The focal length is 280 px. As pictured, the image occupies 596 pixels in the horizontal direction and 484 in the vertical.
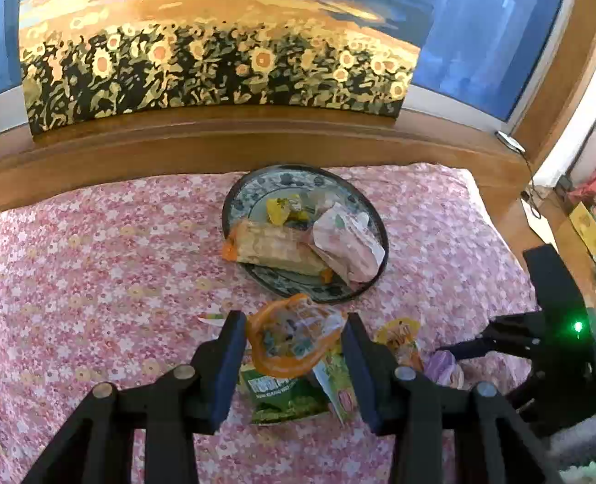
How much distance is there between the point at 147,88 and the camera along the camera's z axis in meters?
0.23

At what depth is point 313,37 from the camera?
10.03 inches

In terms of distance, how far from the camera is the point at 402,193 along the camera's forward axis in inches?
14.70

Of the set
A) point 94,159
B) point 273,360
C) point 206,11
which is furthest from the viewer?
point 94,159

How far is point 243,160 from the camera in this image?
0.982 ft

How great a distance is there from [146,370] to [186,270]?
9.6cm

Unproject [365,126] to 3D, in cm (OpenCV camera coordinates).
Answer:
(8.7, -14.9, 33.6)

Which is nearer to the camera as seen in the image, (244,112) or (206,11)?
(206,11)

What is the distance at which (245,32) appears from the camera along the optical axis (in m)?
0.23

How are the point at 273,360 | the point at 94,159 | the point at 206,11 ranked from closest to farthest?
the point at 273,360 < the point at 206,11 < the point at 94,159

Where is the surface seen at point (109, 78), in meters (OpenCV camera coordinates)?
(-0.191, -0.169, 0.202)

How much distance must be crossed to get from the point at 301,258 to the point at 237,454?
6.64 inches

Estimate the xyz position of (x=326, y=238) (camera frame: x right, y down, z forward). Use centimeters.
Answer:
(2.4, -0.3, 23.5)

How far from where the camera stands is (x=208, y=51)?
230 mm

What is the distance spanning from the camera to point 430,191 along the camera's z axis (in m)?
0.40

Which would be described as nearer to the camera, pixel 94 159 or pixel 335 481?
pixel 335 481

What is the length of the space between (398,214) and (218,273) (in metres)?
0.24

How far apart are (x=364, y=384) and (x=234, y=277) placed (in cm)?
18.4

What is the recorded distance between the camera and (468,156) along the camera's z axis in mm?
440

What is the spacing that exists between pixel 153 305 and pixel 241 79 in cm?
24.6

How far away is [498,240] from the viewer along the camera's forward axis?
377mm

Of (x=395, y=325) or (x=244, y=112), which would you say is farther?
(x=244, y=112)
